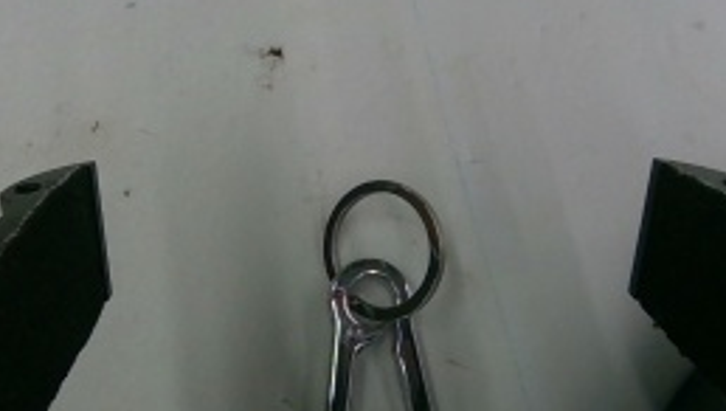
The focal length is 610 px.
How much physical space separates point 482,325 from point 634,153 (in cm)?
5.8

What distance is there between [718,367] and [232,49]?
0.127m

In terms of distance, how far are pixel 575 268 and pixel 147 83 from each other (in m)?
0.116

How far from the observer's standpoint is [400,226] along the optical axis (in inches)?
5.84

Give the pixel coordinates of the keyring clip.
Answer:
(378,342)

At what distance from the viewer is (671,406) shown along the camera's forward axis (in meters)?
0.138

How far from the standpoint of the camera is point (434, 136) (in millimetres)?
155

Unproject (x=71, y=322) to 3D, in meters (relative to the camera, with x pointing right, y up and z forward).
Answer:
(-0.039, -0.016, 0.080)

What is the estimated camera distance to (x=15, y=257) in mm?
68

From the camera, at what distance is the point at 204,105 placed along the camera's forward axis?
15.5 centimetres

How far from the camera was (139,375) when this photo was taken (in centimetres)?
13.6

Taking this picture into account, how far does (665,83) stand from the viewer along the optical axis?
16.2 cm

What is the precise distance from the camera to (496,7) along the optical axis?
0.547 feet

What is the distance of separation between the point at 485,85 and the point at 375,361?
74 mm

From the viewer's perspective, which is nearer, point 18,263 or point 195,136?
point 18,263

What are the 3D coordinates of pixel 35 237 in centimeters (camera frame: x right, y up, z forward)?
(-4.0, -0.4, 7.2)

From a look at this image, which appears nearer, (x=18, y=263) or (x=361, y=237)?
(x=18, y=263)
